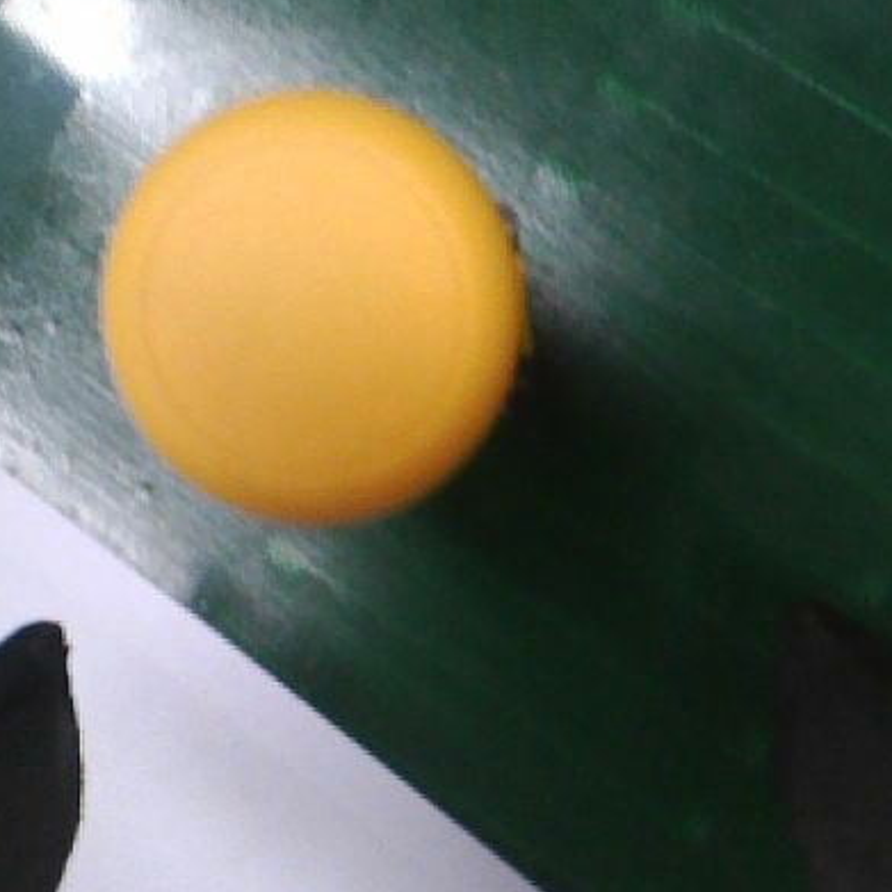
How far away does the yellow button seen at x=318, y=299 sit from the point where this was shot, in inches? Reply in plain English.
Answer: The camera is separated from the yellow button seen at x=318, y=299 by 3.4in.
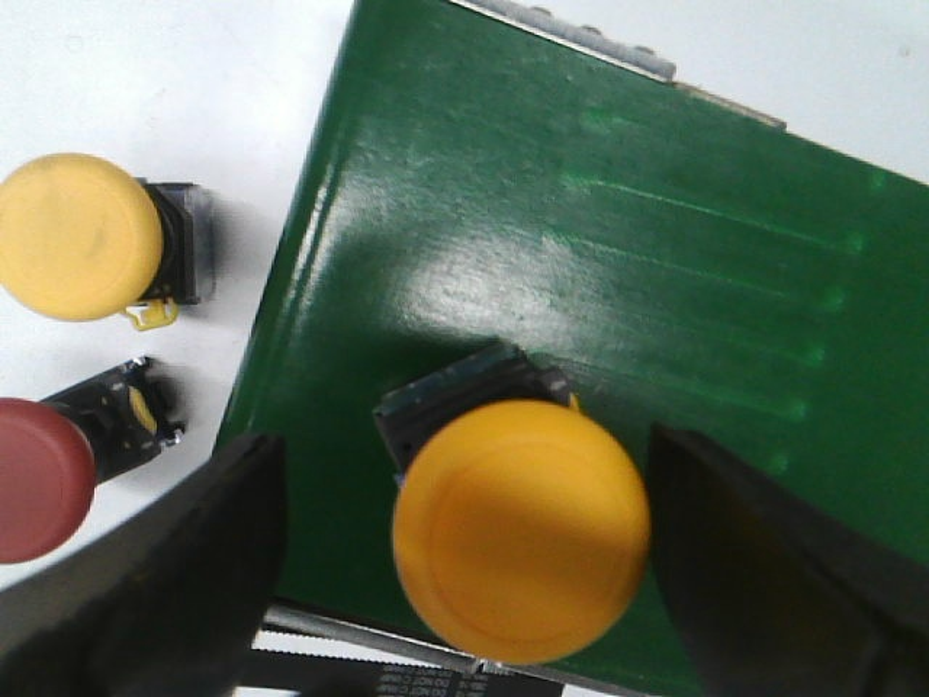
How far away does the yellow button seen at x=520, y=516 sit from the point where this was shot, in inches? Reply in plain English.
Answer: The camera is separated from the yellow button seen at x=520, y=516 by 4.3in.
